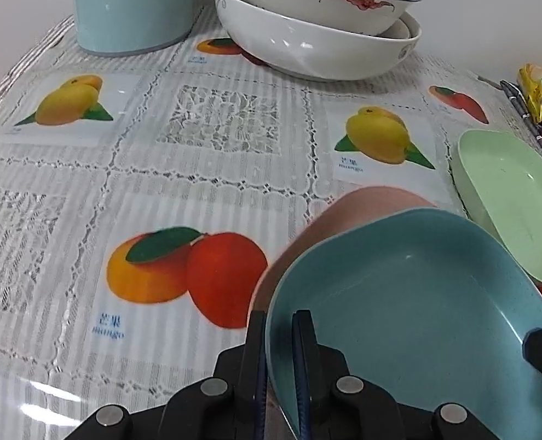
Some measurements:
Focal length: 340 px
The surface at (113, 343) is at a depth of 0.14 metres.
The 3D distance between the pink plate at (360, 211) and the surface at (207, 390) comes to 0.13 metres.
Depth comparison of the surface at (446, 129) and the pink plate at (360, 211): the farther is the surface at (446, 129).
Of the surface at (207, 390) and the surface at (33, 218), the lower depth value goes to the surface at (207, 390).
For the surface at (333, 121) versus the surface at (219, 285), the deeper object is the surface at (333, 121).
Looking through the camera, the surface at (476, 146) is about 0.25 metres away.
